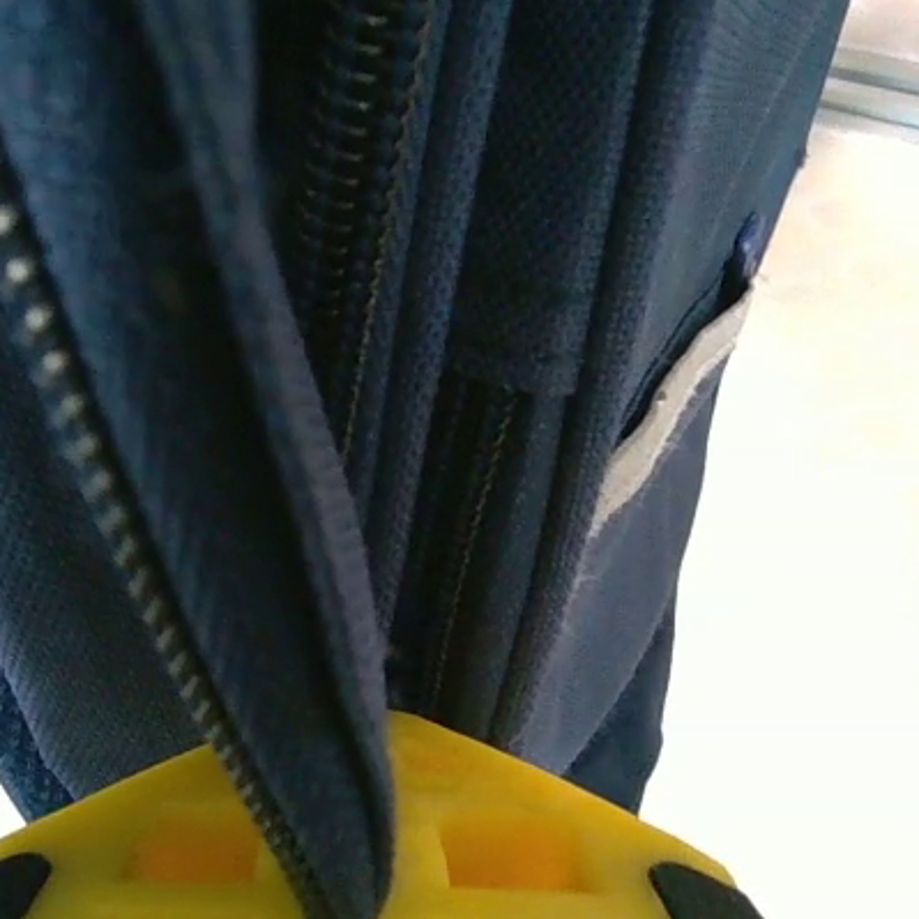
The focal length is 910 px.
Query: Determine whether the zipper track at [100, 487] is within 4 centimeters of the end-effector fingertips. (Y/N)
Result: N
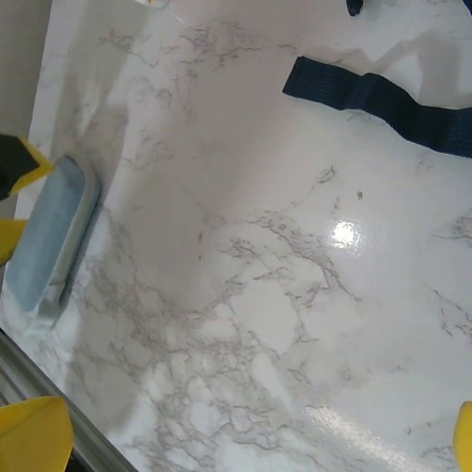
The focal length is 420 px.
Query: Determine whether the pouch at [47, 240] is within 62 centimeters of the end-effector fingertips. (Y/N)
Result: Y
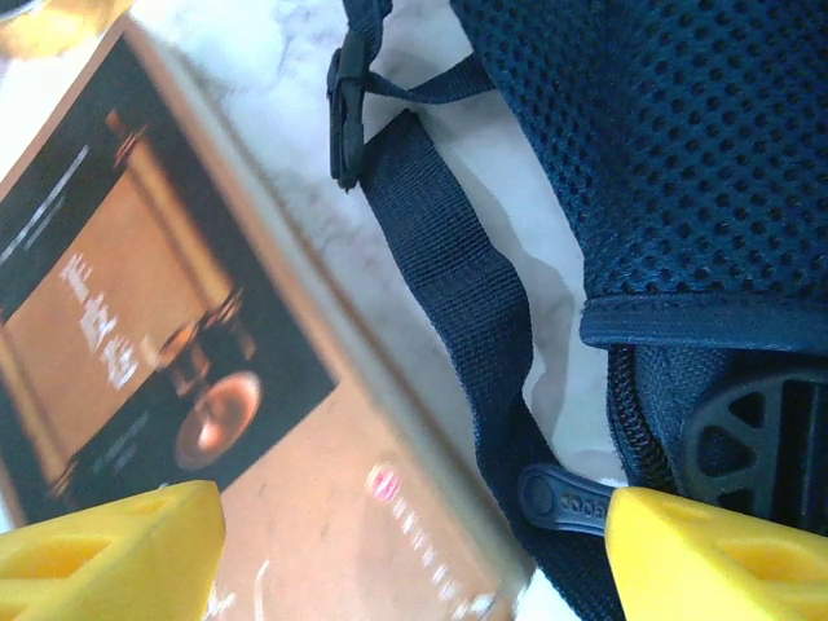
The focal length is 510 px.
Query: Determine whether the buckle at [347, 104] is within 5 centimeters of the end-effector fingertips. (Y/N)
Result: N
